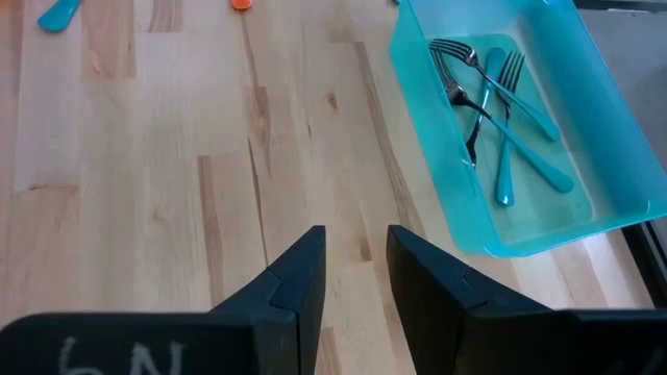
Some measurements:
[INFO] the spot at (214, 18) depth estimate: 33.0 centimeters
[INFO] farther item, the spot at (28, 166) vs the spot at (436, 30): the spot at (436, 30)
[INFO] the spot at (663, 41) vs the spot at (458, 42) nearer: the spot at (458, 42)
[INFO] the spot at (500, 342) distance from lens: 5.2 centimeters
